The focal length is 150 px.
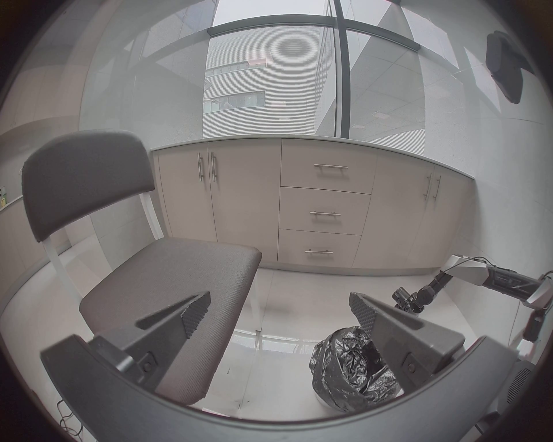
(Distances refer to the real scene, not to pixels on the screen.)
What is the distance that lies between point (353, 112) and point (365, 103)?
13.1 centimetres

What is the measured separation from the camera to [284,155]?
0.632 meters

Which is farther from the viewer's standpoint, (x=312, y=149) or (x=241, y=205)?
(x=241, y=205)

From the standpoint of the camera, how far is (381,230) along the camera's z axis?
2.294 ft

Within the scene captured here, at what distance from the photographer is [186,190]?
754mm

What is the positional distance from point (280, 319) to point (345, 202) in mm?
640

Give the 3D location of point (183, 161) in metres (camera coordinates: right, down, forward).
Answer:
(-0.500, -0.325, 0.687)

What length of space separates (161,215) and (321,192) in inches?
38.82

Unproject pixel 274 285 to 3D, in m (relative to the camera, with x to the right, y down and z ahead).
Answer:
(-0.014, 0.378, 0.832)

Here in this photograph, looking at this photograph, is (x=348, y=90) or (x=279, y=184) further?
(x=348, y=90)

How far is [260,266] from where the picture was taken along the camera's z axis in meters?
0.982

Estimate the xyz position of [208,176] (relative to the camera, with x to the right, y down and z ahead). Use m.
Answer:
(-0.352, -0.230, 0.709)

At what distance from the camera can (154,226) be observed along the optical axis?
0.417m

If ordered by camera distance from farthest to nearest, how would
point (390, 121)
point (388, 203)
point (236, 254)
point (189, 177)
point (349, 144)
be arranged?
1. point (390, 121)
2. point (189, 177)
3. point (388, 203)
4. point (349, 144)
5. point (236, 254)

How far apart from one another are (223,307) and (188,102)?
53.65 inches

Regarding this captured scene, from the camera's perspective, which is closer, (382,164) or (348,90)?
(382,164)

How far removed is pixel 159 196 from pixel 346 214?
1.104m

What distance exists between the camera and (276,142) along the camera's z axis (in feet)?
2.013

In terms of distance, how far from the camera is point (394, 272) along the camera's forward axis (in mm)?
850

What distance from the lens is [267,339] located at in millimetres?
536

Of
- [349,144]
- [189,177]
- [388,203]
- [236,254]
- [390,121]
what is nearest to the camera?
[236,254]

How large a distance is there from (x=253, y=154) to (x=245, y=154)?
3.7 cm

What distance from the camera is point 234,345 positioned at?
49.7 centimetres
